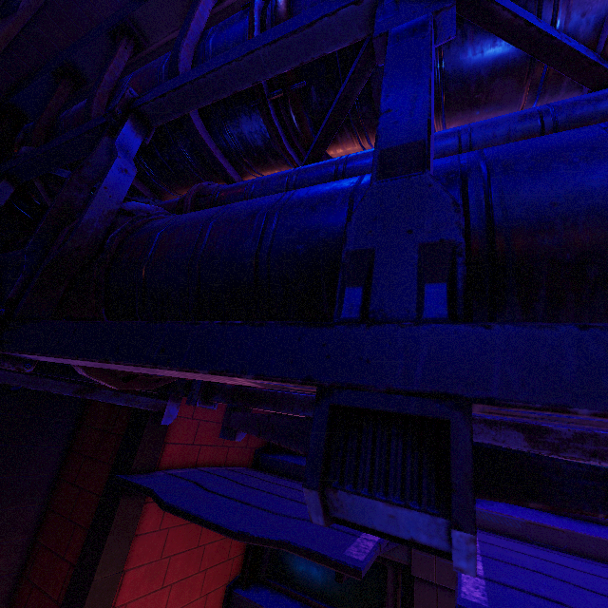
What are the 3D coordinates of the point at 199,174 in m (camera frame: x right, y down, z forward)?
(-1.36, -1.70, 3.99)

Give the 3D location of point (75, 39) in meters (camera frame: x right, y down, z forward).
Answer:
(-5.40, -6.26, 7.19)

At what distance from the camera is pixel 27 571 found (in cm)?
538

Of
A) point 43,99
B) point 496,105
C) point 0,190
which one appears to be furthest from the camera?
point 43,99

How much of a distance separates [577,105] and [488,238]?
1.75 metres

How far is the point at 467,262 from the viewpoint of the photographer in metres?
1.16

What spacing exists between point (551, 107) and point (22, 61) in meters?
9.21

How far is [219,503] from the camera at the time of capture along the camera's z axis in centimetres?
441

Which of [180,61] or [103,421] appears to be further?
[103,421]

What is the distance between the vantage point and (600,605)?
10.2 feet

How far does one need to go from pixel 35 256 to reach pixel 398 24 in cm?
290

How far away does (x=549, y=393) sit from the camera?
25.2 inches

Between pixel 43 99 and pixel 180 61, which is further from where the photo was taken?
pixel 43 99

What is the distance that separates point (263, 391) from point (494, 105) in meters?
3.39

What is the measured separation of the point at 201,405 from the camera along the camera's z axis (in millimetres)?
3416

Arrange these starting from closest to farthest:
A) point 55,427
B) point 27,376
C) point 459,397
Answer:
point 459,397 < point 27,376 < point 55,427

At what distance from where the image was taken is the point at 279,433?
147cm

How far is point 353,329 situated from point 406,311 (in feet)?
0.52

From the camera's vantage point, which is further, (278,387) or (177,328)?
(177,328)

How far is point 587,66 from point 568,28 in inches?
12.9

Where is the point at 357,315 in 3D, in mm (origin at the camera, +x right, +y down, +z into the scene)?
(165, 36, 933)

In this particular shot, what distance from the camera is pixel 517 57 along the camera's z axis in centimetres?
230

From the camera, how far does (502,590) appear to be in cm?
309
